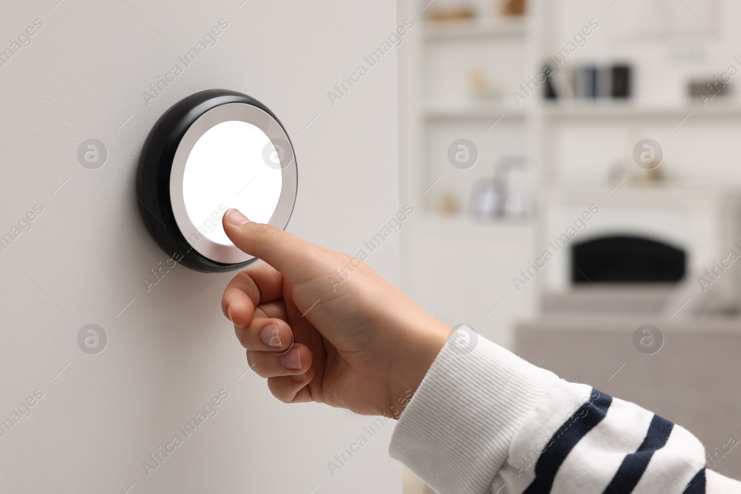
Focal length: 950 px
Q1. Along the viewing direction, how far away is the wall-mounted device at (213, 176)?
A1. 44.2 centimetres

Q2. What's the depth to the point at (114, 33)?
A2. 41.3 centimetres

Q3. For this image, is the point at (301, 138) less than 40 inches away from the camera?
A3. yes

